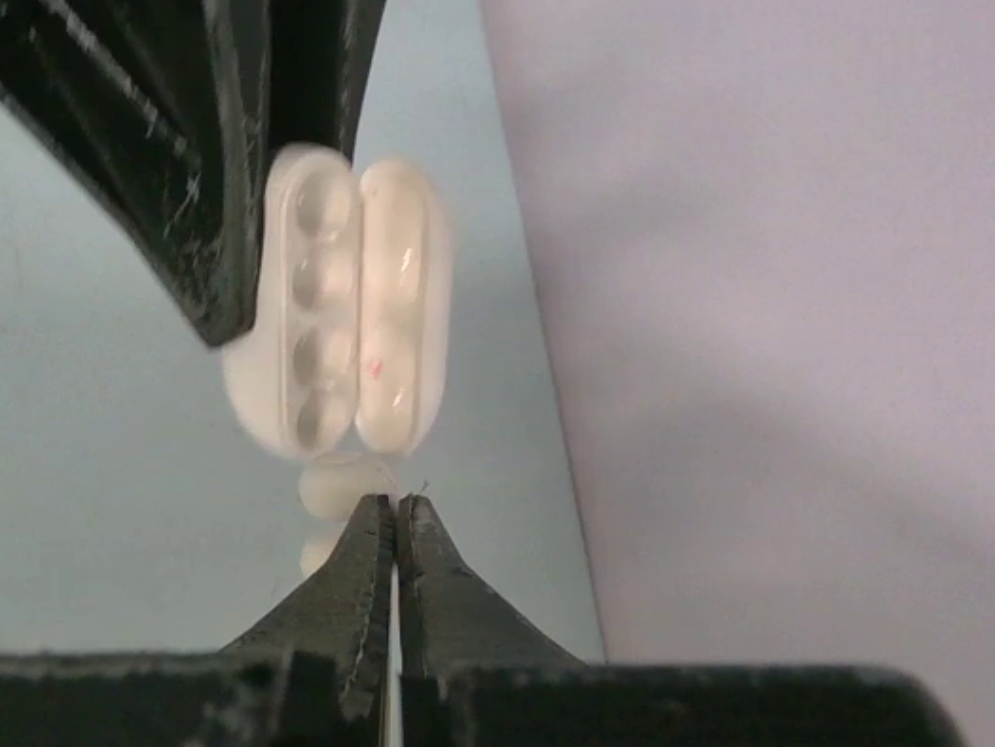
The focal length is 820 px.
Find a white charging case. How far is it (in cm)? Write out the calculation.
Pixel: (340, 363)
Endpoints: (258, 295), (447, 326)
Apparent size = sqrt((447 - 258)^2 + (326 - 295)^2) = 192 px
Physical size: about 4.0 cm
Depth = focal length * physical size / apparent size = 820 * 4.0 / 192 = 17.1 cm
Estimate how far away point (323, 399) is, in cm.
17.6
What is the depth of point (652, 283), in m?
0.593
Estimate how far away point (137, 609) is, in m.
0.426
